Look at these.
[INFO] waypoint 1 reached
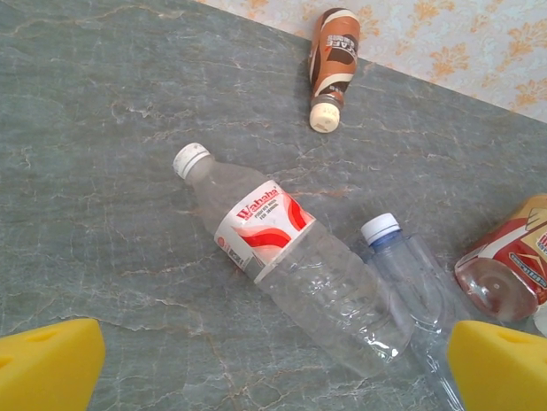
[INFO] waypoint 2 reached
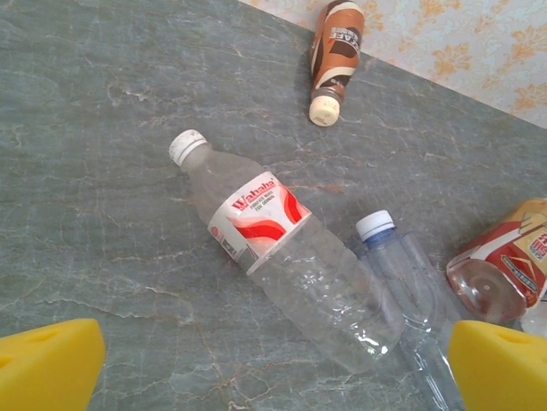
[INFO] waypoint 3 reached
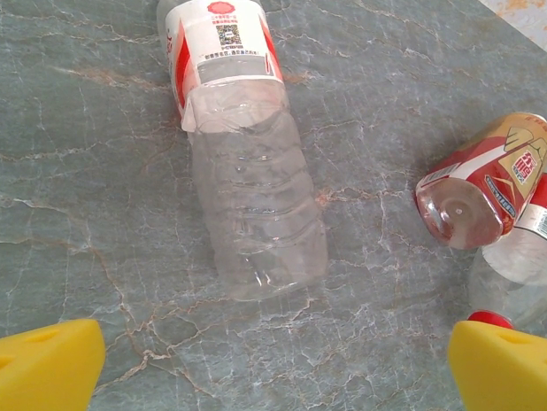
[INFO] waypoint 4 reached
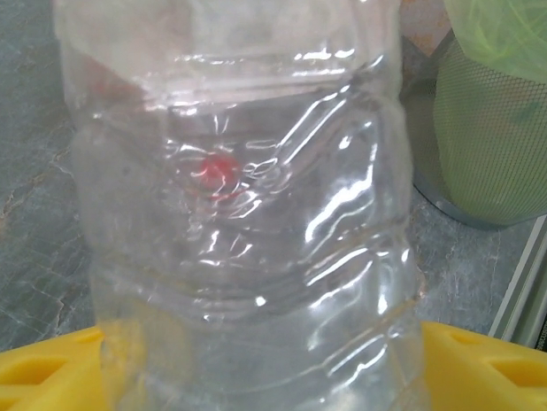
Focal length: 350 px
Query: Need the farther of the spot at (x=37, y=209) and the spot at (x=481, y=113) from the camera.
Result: the spot at (x=481, y=113)
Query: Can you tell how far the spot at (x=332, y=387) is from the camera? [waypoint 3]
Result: 227 mm
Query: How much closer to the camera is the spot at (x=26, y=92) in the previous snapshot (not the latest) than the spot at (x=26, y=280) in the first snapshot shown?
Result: 60 mm
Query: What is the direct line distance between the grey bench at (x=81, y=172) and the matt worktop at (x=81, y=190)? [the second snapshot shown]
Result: 18 mm
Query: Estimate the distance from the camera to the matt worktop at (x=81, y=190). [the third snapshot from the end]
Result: 277 mm
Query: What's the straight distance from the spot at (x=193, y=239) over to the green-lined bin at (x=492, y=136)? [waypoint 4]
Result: 272 mm
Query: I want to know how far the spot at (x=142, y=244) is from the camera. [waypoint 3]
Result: 194 mm
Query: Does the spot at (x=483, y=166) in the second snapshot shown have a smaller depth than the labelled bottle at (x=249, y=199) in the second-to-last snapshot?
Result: no
